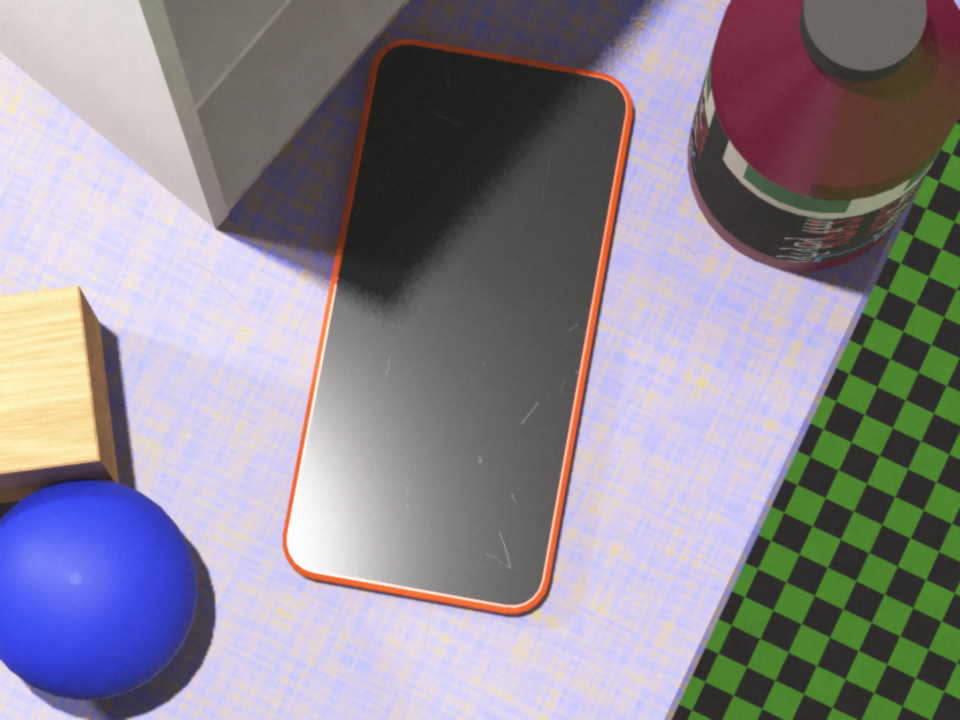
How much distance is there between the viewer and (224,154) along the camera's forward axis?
1.105 m

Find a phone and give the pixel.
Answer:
(458, 327)

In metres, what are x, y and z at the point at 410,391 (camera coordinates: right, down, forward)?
(-0.020, 0.009, 1.092)

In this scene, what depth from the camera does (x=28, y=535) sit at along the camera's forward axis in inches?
40.88

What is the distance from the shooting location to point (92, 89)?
103.4cm

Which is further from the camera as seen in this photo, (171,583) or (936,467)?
(936,467)

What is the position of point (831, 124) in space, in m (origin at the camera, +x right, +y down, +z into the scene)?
(0.088, -0.059, 0.967)

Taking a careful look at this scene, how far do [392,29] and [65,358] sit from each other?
0.493 feet

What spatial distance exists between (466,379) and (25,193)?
5.47 inches

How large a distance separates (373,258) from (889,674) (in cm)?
83.3

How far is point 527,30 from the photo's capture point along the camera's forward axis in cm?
111.7

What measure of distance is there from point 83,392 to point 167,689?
9.9 cm

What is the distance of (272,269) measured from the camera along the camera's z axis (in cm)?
110.6

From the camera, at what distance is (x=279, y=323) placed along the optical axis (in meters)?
1.103

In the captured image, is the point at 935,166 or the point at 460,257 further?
the point at 935,166

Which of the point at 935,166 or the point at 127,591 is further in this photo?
the point at 935,166

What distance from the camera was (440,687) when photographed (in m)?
1.088

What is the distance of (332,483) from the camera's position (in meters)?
1.088
